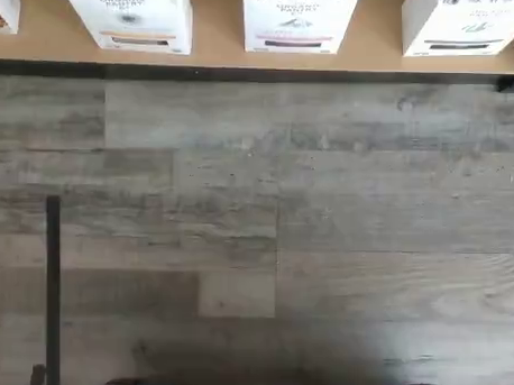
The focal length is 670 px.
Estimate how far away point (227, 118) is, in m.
0.959
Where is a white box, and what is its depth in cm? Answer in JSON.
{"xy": [448, 19], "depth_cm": 75.0}
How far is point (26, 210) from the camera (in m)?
0.962
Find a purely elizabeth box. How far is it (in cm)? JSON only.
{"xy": [287, 18], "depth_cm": 75.9}
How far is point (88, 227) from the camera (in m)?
0.959
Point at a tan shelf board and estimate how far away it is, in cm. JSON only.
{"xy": [54, 35], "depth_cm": 89.3}
